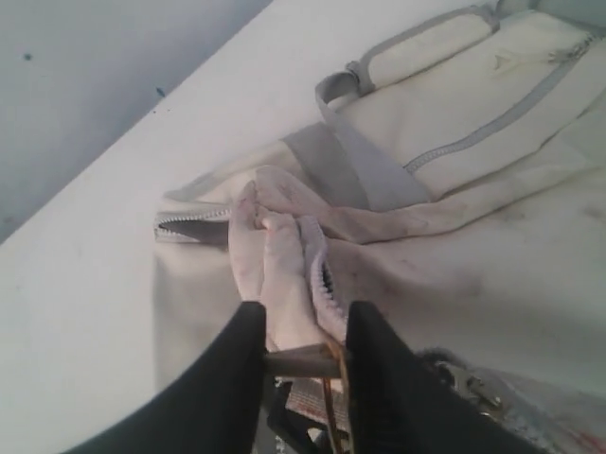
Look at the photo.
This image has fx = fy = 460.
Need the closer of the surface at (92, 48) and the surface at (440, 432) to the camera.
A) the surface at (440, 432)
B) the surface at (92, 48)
A)
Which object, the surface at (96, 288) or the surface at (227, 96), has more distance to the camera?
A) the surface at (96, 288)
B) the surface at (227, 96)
B)
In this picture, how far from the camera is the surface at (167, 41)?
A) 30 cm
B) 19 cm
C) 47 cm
C)
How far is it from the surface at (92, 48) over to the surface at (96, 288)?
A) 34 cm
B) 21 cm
B)
